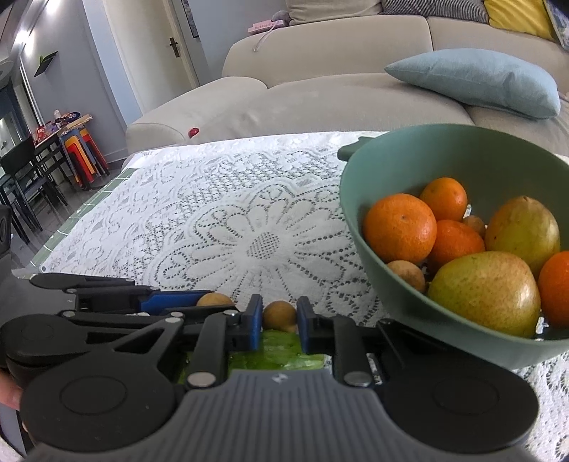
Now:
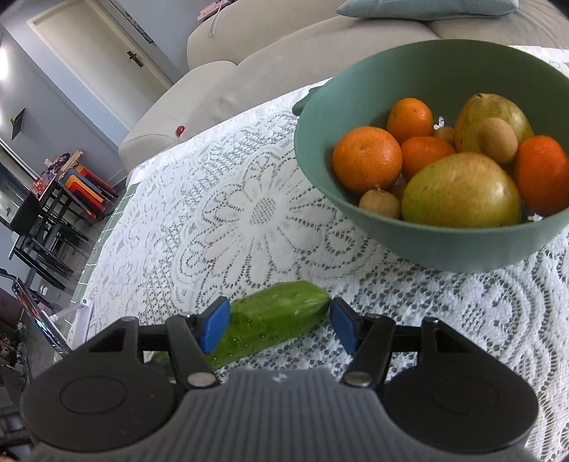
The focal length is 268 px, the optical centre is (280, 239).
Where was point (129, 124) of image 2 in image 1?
[145, 107]
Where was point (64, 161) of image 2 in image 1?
[72, 120]
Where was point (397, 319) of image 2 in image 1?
hidden
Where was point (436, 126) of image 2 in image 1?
[465, 213]
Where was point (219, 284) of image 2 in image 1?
hidden
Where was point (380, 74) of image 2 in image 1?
[430, 145]
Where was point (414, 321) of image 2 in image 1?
hidden
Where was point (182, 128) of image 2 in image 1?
[196, 130]
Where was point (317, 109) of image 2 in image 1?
[365, 160]
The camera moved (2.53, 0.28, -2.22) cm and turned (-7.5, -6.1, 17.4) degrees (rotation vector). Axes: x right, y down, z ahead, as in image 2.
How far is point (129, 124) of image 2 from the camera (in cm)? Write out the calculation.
Match in image 1: (145, 107)
Lens distortion: too large to triangulate
Estimated depth: about 207.4 cm
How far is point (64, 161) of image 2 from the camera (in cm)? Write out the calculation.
Match in image 1: (72, 120)
Lens distortion: too large to triangulate
Estimated depth: about 187.7 cm
